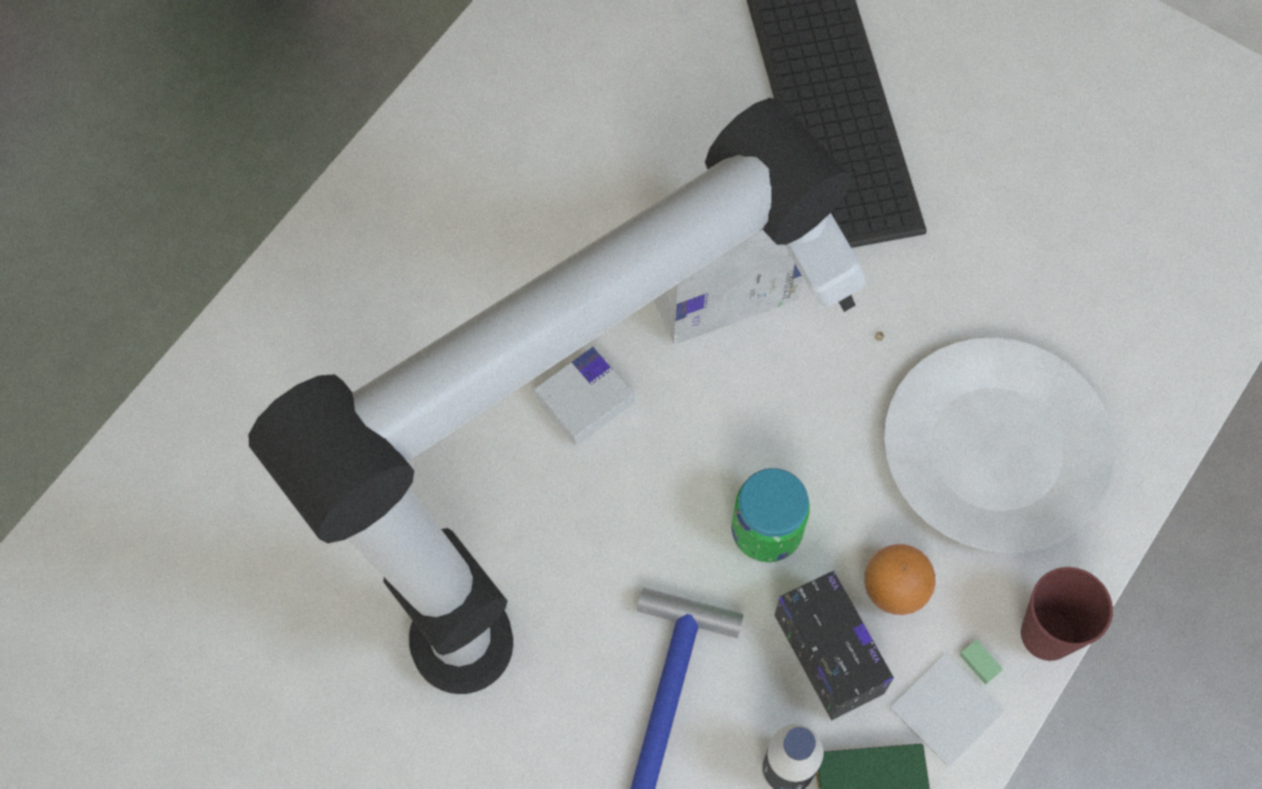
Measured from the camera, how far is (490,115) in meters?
2.099

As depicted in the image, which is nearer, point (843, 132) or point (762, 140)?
point (762, 140)

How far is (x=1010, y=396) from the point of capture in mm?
1956

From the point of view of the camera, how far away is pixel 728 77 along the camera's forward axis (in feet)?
6.960

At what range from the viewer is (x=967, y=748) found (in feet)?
5.916

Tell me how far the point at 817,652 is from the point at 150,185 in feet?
5.293

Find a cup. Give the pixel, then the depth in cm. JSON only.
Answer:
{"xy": [1066, 613], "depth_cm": 185.2}

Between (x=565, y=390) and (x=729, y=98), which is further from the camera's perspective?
(x=729, y=98)

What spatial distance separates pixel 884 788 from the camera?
5.788 ft

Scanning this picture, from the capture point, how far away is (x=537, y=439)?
1938 millimetres

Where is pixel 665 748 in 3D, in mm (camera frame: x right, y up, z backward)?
(35, -361, -1787)

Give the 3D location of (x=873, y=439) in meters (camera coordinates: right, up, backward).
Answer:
(0.268, -0.050, -1.940)

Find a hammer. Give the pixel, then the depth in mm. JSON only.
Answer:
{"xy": [674, 670], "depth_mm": 1812}

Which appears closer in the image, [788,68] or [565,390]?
[565,390]

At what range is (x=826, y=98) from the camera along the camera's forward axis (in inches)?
82.32

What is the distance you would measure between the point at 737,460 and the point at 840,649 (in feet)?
0.857

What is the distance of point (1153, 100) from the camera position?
6.928 ft

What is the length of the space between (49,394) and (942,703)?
5.183 ft

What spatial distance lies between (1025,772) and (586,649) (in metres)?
0.961
